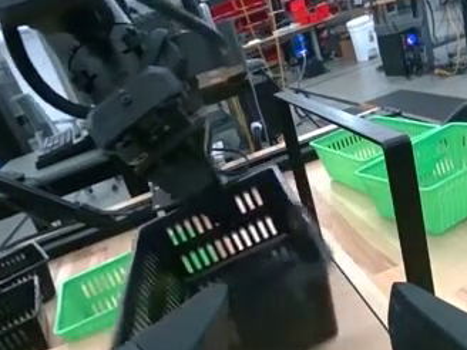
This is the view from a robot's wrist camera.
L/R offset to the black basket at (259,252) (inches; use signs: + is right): -0.5
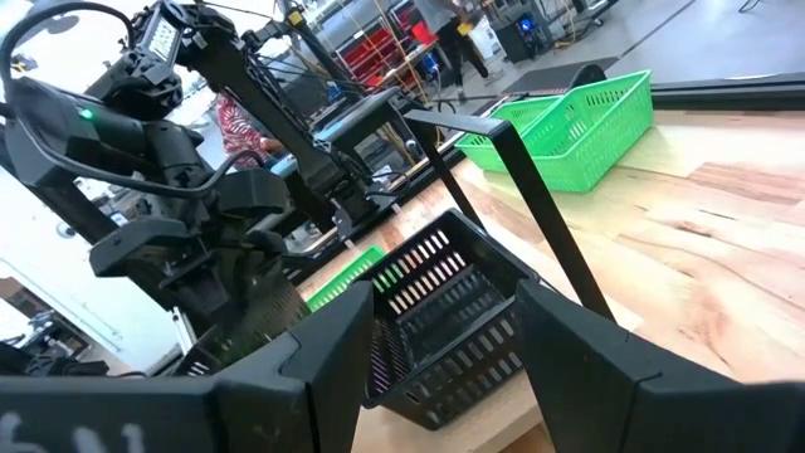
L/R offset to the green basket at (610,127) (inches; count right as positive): 8.4
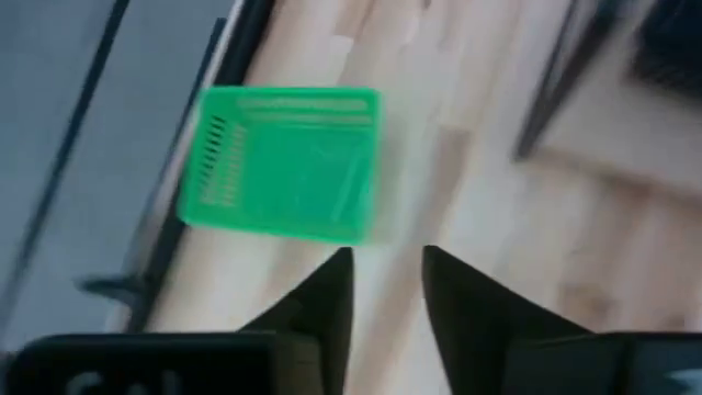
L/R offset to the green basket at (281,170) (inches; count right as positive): -3.1
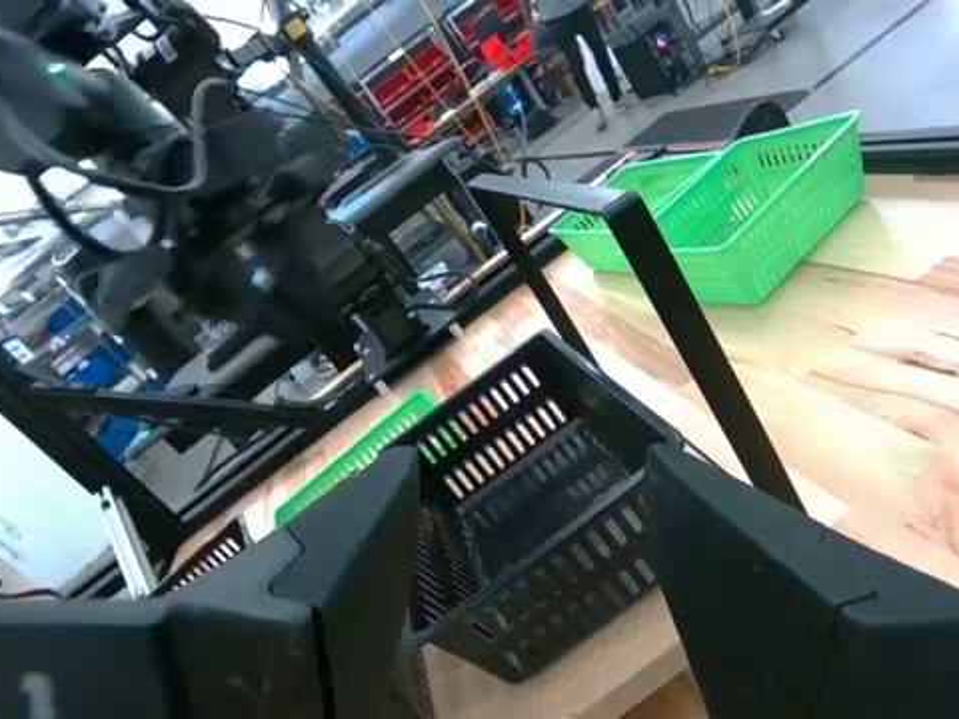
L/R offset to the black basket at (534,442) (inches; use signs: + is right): 1.1
